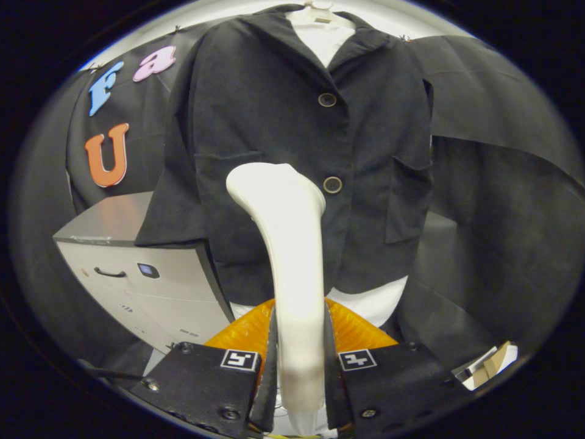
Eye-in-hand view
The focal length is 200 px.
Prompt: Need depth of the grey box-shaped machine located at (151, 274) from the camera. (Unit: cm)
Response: 26.2

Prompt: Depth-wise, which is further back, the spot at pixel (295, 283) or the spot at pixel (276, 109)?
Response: spot at pixel (276, 109)

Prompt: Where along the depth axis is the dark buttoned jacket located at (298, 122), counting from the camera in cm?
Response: 21.0

